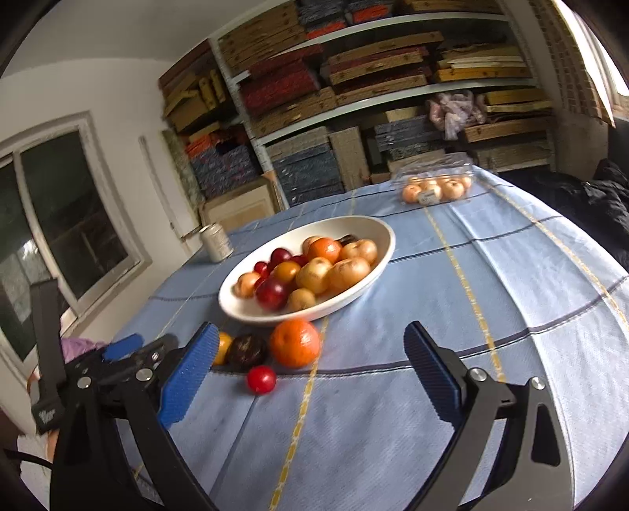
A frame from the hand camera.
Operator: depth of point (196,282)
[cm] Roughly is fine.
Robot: 51 cm
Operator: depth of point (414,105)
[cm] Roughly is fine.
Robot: 114 cm
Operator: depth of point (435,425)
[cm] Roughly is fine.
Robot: 12 cm
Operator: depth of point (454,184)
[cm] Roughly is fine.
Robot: 39 cm
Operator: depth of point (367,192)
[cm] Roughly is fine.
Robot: 61 cm
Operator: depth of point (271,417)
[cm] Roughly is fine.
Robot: 17 cm
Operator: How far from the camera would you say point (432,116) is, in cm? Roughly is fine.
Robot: 102 cm
